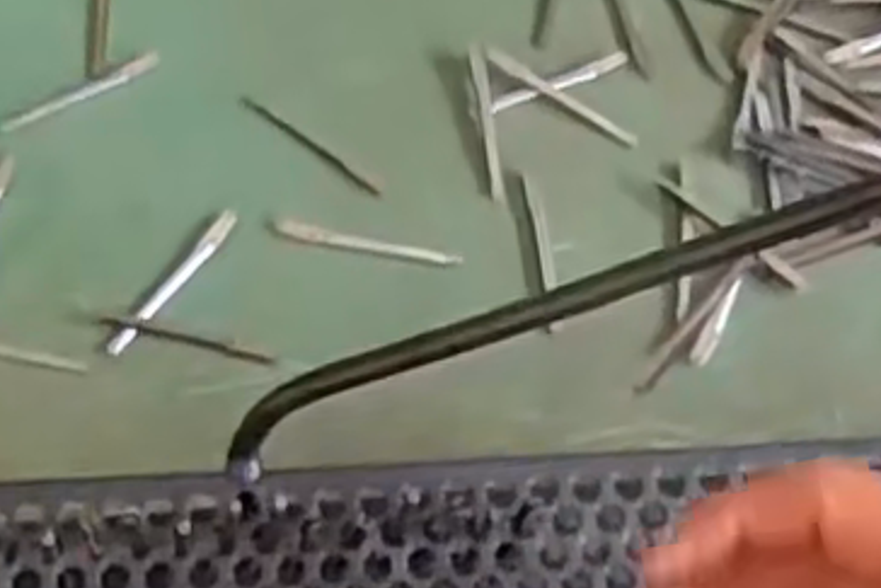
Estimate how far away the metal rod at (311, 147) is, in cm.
53.8
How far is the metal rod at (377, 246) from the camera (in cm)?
50.8
